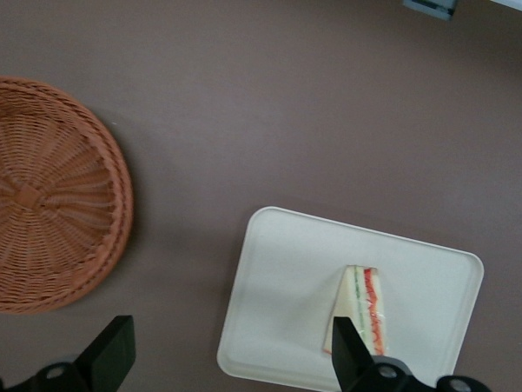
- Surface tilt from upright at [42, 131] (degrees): 89
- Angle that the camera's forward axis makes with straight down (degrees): 6
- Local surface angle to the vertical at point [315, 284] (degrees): 90
